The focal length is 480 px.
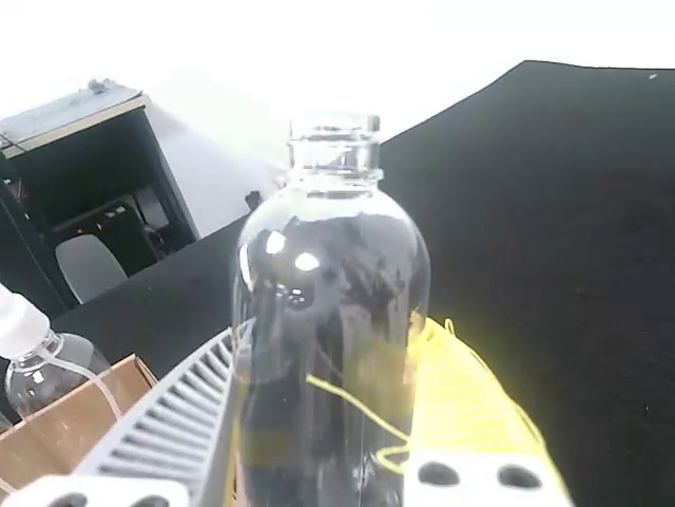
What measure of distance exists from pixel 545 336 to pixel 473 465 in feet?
0.811

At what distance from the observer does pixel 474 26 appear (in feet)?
2.404

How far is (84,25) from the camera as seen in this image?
133.6 centimetres

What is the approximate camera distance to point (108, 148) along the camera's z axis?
132.9cm

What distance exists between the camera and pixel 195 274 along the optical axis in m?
0.430

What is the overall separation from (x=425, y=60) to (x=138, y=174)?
0.919 metres

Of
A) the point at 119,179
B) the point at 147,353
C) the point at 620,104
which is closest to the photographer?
the point at 147,353

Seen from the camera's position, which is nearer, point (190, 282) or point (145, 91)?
point (190, 282)

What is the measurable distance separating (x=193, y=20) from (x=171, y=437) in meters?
1.554

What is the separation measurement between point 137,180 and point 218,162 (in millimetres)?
280

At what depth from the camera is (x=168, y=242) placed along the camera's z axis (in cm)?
149.9

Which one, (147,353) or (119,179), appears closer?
(147,353)

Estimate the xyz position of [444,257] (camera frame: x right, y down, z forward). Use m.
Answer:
(0.096, 0.007, 0.387)

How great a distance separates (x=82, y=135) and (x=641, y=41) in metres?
1.245

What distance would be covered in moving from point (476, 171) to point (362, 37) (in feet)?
1.860

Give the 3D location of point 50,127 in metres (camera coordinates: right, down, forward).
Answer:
(-0.699, -0.306, 1.223)

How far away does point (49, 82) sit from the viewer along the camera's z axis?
1.350m

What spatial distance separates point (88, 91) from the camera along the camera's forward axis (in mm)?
1405

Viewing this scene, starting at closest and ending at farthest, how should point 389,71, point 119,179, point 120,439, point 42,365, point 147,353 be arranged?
point 120,439 → point 42,365 → point 147,353 → point 389,71 → point 119,179

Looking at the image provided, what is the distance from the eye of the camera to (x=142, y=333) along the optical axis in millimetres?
376

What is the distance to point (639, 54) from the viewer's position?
0.572m

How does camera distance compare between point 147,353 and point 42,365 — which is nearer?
point 42,365

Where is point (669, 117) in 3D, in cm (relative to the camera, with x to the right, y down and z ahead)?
(35.3, -13.3, 49.1)
